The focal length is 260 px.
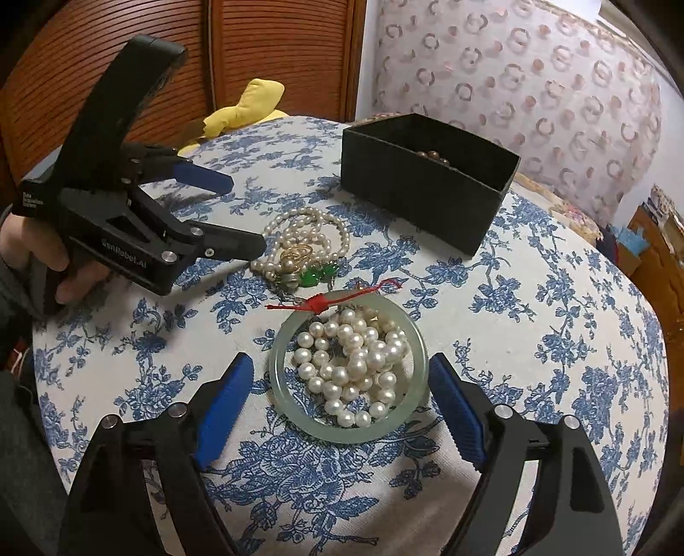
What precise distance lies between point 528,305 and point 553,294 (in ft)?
0.128

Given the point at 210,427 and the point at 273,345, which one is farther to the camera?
the point at 273,345

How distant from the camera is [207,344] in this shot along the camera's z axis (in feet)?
0.412

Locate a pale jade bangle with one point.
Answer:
[349, 428]

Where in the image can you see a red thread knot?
(317,304)

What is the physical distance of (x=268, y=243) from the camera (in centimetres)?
17.4

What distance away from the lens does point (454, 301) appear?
0.494 ft

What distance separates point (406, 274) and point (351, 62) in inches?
53.83

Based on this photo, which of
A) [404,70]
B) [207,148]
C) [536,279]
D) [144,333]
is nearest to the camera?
[144,333]

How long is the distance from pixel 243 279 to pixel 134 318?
8.1cm

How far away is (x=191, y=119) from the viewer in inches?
24.64

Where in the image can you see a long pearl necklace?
(304, 235)

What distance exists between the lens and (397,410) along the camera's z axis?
0.101 metres

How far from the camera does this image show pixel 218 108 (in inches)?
25.56

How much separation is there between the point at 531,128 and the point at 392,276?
2.029 m

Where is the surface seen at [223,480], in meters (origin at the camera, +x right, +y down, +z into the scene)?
(-0.051, 0.084, 0.084)

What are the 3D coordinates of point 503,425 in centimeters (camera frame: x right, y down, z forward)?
(5.1, 4.3, 6.2)

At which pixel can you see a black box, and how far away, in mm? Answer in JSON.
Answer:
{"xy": [432, 188], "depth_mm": 162}

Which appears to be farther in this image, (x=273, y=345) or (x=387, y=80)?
(x=387, y=80)

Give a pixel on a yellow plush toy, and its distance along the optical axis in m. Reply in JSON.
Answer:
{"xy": [244, 107], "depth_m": 0.497}

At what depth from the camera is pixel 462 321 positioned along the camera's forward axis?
0.466 ft

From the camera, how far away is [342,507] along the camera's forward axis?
0.081 m

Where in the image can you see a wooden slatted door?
(85, 50)
